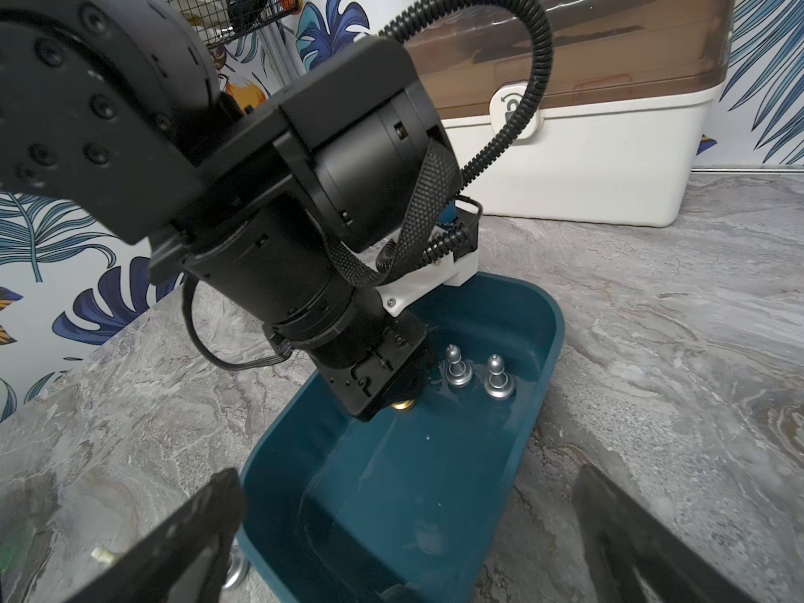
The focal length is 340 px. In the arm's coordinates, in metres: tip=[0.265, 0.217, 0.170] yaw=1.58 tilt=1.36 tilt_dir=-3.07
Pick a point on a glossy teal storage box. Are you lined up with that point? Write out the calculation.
Glossy teal storage box: pixel (378, 501)
Going straight down, the gripper lands at: (469, 585)
Error right in the image ~ -0.071 m
Error up in the image ~ 0.063 m
Image right, in the arm's axes = (cos(yaw), sin(yaw)) = (cos(1.58), sin(1.58)) = (-0.009, 1.000)
Image up, in the arm's axes = (-sin(yaw), cos(yaw)) = (-1.000, -0.009)
Move = error right * image right + error up * image up = -0.071 * (-0.009, 1.000) + 0.063 * (-1.000, -0.009) = (-0.062, -0.072) m
Goal = tip + move = (0.265, 0.217) + (-0.062, -0.072) = (0.203, 0.145) m
Length of the move = sqrt((-0.062)**2 + (-0.072)**2) = 0.095 m
Lined up (within 0.02 m)? 0.095 >= 0.02, so no
